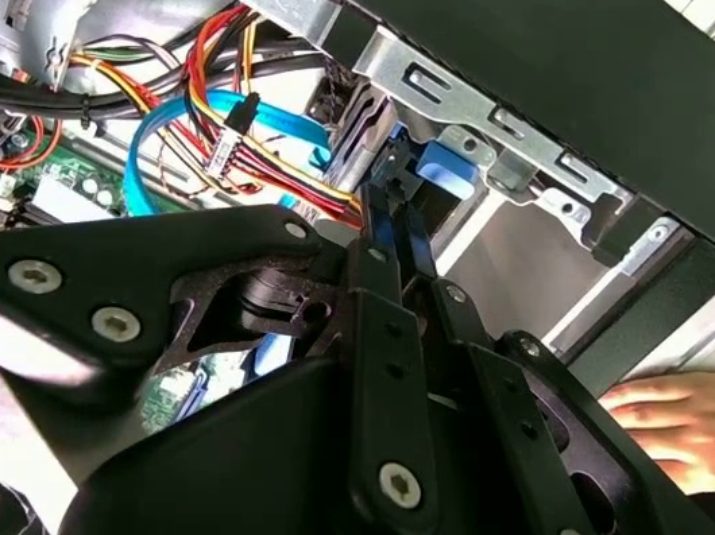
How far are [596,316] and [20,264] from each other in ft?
0.494

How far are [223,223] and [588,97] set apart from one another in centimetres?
9.0

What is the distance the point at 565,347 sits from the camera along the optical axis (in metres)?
0.169

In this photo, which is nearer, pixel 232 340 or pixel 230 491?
pixel 230 491

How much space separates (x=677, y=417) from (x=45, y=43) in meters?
0.440

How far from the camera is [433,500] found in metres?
0.066

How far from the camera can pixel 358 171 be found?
162mm

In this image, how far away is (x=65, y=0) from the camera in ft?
0.701

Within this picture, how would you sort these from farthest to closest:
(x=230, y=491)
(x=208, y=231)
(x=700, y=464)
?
(x=700, y=464)
(x=208, y=231)
(x=230, y=491)

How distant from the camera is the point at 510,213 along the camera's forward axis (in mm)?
274

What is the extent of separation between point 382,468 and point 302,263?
0.179 feet

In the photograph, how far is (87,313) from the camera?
69 millimetres

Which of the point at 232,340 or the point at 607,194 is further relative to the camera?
the point at 607,194

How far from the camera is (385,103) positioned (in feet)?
0.612

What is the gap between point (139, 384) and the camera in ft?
0.232

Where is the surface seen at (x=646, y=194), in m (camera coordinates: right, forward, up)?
(0.075, 0.139, 0.019)

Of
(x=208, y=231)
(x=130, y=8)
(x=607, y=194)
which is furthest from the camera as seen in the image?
(x=130, y=8)

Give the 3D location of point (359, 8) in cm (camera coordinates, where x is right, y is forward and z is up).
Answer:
(0.0, 11.9, 5.8)

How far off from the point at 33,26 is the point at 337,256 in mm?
191

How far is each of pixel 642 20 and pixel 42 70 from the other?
23.1cm

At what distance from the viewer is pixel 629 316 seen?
0.517ft

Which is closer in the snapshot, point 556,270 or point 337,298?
point 337,298

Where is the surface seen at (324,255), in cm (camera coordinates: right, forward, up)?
(-0.7, 12.0, 0.3)
